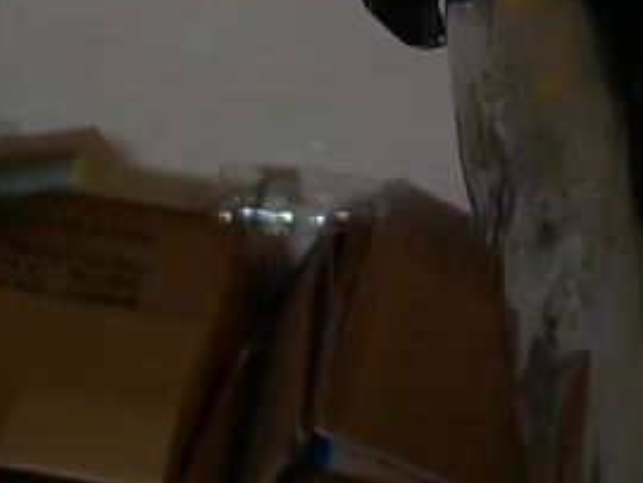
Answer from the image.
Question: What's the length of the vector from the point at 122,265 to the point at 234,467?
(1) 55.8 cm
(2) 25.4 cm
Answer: 2

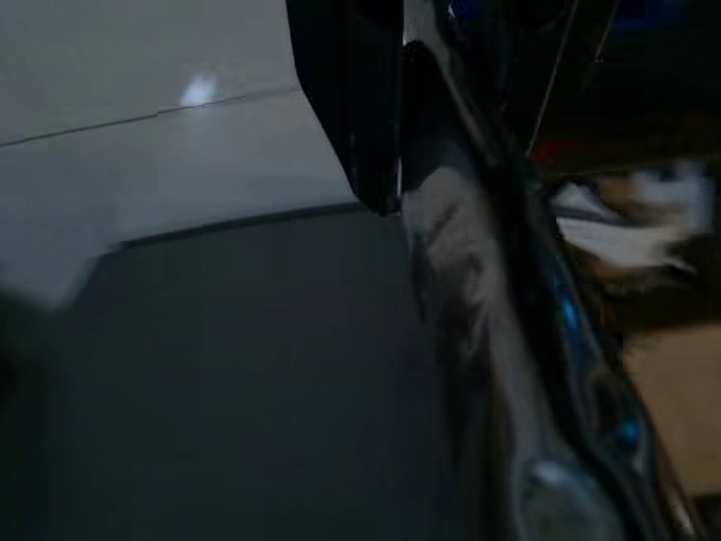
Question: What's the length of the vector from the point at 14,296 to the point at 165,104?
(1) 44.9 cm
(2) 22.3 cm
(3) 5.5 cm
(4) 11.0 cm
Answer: 1

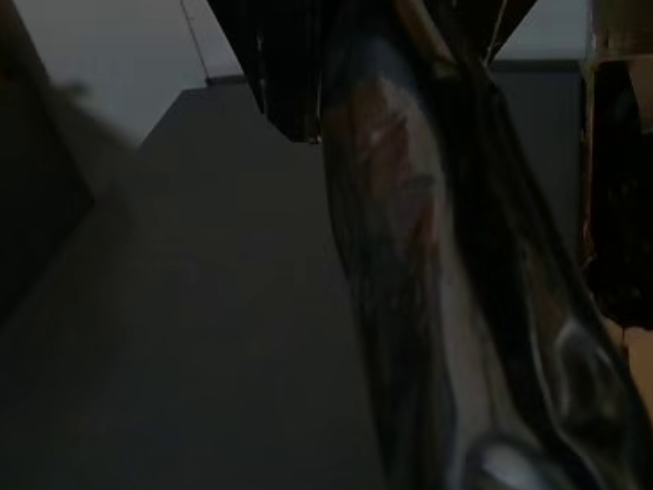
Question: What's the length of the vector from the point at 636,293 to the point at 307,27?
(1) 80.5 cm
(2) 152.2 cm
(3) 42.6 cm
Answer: 1

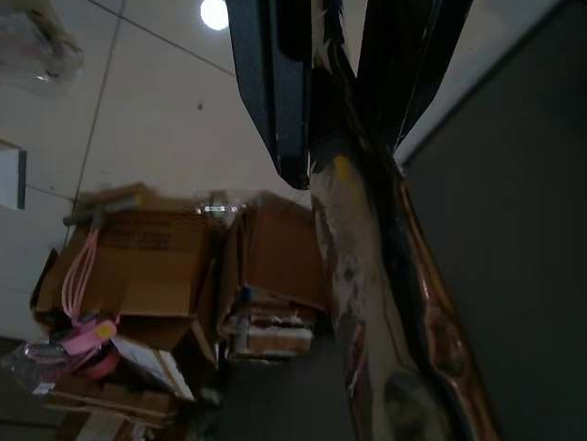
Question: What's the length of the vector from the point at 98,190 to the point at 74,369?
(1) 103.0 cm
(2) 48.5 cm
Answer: 2

